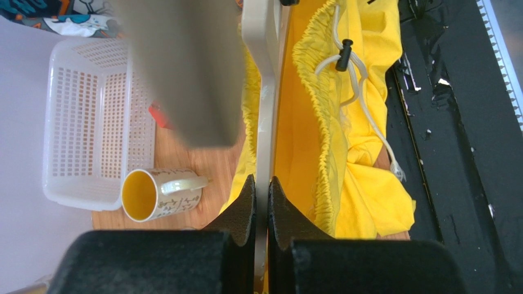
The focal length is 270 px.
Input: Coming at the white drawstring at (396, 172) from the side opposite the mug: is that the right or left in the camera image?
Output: Right
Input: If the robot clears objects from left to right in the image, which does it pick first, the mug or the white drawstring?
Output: The mug
